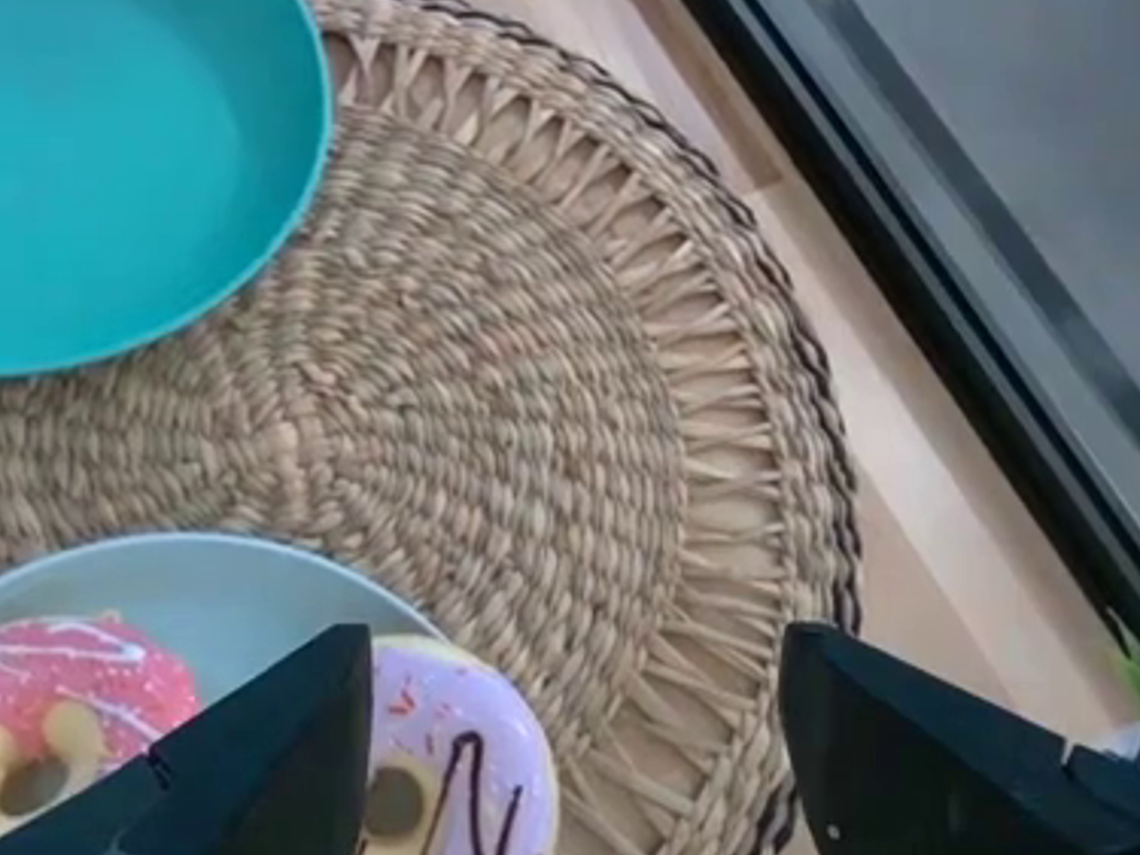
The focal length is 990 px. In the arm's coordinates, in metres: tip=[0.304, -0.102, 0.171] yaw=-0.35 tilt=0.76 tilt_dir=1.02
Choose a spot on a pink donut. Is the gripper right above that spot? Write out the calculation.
Pink donut: pixel (10, 765)
Spot straight below the gripper: (446, 797)
Offset right in the picture: about -0.100 m
Offset up in the picture: about 0.006 m
Picture right, in the arm's axes = (cos(yaw), sin(yaw)) = (cos(-0.35), sin(-0.35)) = (0.939, -0.343)
Picture up, in the arm's axes = (-sin(yaw), cos(yaw)) = (0.343, 0.939)
Move = offset right * picture right + offset up * picture up = -0.100 * (0.939, -0.343) + 0.006 * (0.343, 0.939) = (-0.092, 0.040) m
Goal = tip + move = (0.304, -0.102) + (-0.092, 0.040) = (0.212, -0.062) m
Distance to move = sqrt((-0.092)^2 + 0.040^2) = 0.100 m
Lined up (within 0.02 m)? 0.100 >= 0.02, so no
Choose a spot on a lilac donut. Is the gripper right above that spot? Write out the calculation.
Lilac donut: pixel (436, 804)
Spot straight below the gripper: (446, 797)
Offset right in the picture: about -0.003 m
Offset up in the picture: about -0.001 m
Picture right, in the arm's axes = (cos(yaw), sin(yaw)) = (cos(-0.35), sin(-0.35)) = (0.939, -0.343)
Picture up, in the arm's axes = (-sin(yaw), cos(yaw)) = (0.343, 0.939)
Move = offset right * picture right + offset up * picture up = -0.003 * (0.939, -0.343) + (-0.001) * (0.343, 0.939) = (-0.003, 0.000) m
Goal = tip + move = (0.304, -0.102) + (-0.003, 0.000) = (0.301, -0.102) m
Distance to move = sqrt((-0.003)^2 + 0.000^2) = 0.003 m
Lined up (within 0.02 m)? 0.003 < 0.02, so yes
